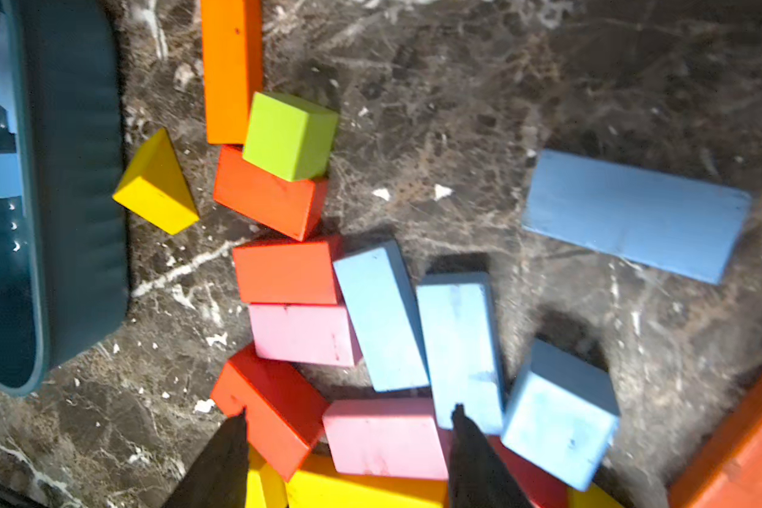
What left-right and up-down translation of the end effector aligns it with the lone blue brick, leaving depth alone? Right by 3.8 inches, then up by 0.8 inches
